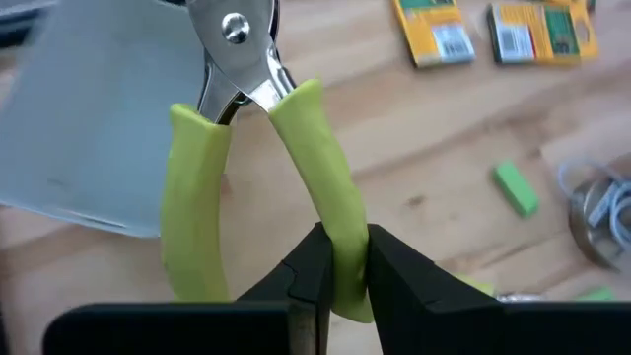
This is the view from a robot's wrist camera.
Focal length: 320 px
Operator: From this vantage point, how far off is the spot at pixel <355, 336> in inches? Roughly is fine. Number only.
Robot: 11
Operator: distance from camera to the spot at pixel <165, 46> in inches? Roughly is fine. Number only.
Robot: 12
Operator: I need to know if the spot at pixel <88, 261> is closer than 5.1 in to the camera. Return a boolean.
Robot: false
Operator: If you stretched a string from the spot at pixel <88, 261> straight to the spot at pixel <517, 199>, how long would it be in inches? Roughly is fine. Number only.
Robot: 16
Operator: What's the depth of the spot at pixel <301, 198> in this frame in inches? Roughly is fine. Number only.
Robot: 12
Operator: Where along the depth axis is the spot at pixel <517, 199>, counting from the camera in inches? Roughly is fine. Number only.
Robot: 13
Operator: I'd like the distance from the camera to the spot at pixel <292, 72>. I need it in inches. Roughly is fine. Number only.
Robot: 13
